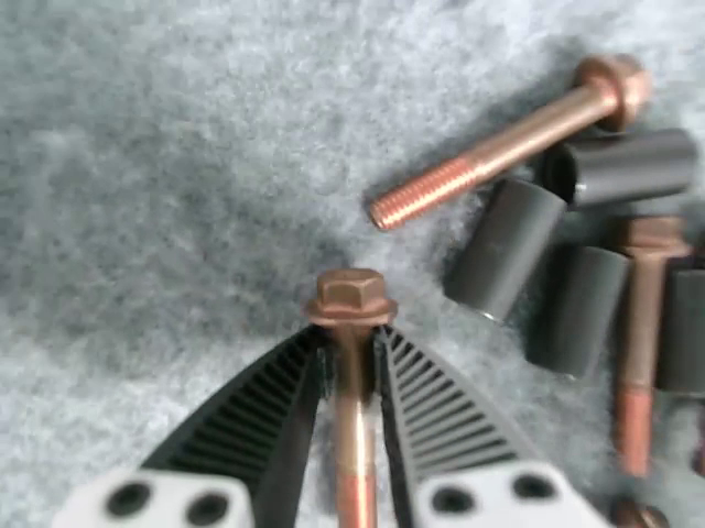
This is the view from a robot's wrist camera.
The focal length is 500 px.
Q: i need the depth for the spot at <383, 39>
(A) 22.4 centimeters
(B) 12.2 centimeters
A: (B)
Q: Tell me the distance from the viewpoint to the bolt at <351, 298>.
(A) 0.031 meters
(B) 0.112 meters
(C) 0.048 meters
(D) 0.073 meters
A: (B)
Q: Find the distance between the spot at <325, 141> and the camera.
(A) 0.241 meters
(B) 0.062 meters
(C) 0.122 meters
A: (C)
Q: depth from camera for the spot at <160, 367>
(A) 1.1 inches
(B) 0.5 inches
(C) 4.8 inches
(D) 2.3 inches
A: (C)
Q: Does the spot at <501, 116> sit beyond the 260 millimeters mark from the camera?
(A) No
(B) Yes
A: (A)
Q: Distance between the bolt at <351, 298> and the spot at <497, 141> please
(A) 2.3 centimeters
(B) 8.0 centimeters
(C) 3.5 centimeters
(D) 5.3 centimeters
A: (D)
